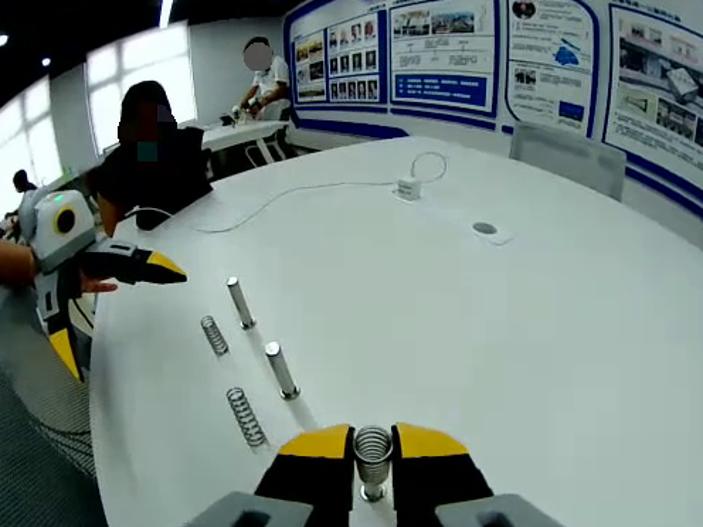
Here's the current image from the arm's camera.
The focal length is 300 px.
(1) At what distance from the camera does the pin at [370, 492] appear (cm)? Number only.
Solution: 14.6
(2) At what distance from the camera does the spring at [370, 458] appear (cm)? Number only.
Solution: 9.6
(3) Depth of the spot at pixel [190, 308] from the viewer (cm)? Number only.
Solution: 33.0
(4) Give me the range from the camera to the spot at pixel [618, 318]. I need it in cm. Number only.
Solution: 25.6
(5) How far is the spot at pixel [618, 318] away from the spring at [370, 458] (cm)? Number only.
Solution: 36.1
